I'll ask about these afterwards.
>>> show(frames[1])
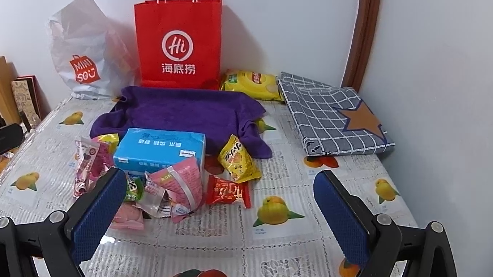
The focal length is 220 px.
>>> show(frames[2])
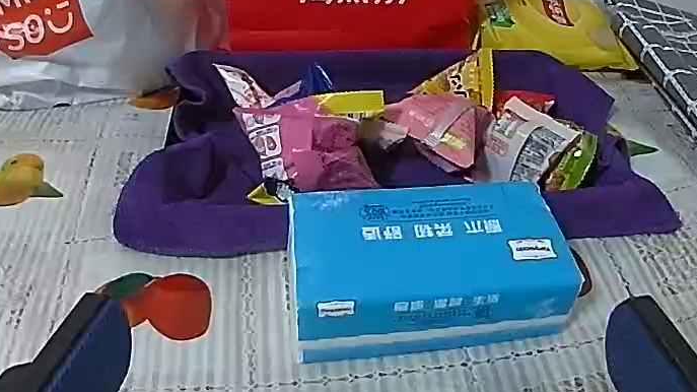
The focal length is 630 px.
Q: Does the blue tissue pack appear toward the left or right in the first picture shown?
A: Left
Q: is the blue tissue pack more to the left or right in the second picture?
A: Right
